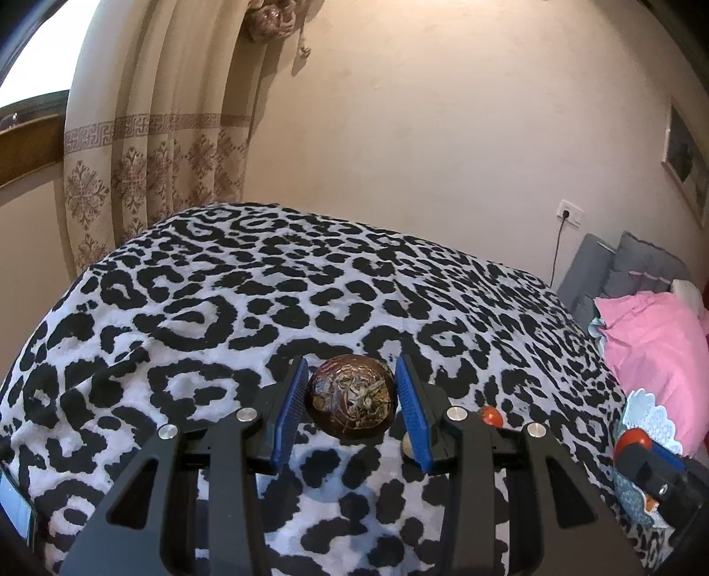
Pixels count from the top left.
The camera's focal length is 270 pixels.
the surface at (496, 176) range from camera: 97.2 cm
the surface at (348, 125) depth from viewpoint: 94.9 cm
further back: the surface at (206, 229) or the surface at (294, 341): the surface at (206, 229)
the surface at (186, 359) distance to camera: 18.0 cm
